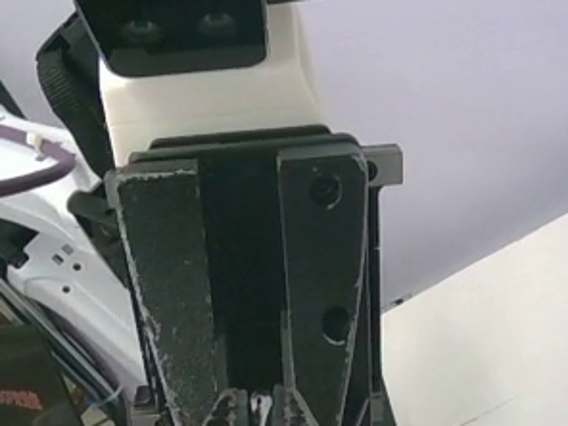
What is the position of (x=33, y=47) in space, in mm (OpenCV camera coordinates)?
(-238, -156, 732)

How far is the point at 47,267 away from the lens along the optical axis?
0.53m

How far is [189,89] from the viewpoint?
205 millimetres

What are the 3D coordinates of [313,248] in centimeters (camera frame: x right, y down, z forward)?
(0.7, 0.9, 18.6)

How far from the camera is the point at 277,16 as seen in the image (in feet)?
0.65

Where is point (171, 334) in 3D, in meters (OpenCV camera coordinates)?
(-0.028, 0.030, 0.185)

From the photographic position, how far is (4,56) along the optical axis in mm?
735

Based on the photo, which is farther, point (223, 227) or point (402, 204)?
point (402, 204)

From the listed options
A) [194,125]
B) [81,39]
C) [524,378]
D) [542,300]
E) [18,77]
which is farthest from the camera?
[18,77]

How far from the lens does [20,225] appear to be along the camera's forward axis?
0.51m

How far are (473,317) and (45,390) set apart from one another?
495 mm

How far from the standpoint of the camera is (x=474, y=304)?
73.9 cm

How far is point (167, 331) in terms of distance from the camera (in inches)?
7.28

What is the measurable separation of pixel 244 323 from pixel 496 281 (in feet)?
1.98

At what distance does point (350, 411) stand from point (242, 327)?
38 millimetres

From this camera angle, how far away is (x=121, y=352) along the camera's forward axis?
544 mm

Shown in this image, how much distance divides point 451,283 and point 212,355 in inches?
25.14

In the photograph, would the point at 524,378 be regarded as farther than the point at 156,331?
Yes

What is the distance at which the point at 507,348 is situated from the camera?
66.2 cm

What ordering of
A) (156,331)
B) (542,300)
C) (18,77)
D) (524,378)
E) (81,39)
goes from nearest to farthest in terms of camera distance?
(156,331) < (81,39) < (524,378) < (542,300) < (18,77)

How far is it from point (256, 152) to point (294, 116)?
0.02 meters

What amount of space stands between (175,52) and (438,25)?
615mm

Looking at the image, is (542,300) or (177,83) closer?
(177,83)
